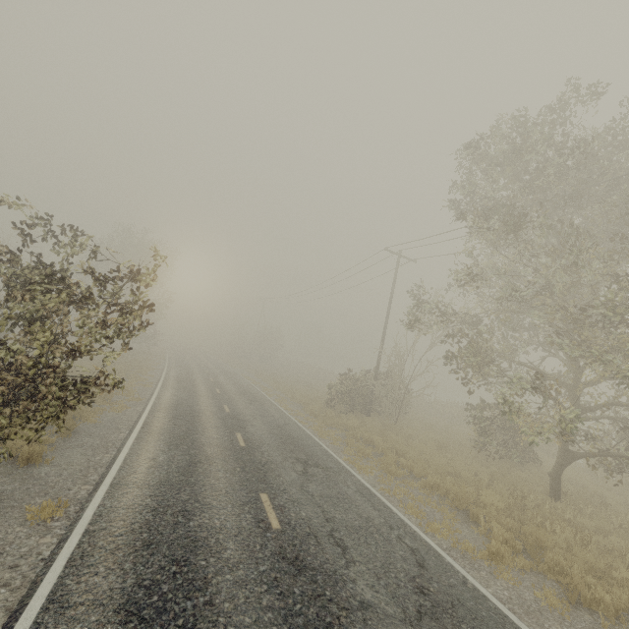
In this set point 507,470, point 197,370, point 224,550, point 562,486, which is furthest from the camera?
point 197,370

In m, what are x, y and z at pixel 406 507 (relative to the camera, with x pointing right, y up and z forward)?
(2.70, -5.68, 9.25)

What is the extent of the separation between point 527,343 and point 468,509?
8.72 meters

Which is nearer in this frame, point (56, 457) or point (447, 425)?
point (56, 457)

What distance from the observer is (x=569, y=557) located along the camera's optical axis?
734 cm

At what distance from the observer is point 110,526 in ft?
19.5

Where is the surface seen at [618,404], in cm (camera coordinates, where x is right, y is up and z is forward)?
(1050, -310, 1085)

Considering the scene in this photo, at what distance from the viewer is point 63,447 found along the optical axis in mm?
9344

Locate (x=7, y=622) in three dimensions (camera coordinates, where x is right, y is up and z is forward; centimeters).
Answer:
(-389, -390, 398)

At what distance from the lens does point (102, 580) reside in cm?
468

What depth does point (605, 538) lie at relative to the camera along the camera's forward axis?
8.74 meters

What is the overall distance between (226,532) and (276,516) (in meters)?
1.25

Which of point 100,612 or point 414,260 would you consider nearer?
point 100,612

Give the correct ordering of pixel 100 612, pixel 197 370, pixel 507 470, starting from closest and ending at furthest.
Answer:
pixel 100 612 → pixel 507 470 → pixel 197 370

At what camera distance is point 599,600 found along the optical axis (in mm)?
6219

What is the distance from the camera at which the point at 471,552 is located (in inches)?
292

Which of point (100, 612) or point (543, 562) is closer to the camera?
point (100, 612)

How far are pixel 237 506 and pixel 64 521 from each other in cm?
329

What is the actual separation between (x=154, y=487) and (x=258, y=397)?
47.2 ft

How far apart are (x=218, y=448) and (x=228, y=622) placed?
6710 mm

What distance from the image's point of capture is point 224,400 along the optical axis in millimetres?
18500

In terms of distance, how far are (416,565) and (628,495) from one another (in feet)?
45.8

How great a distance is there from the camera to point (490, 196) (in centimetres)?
1045
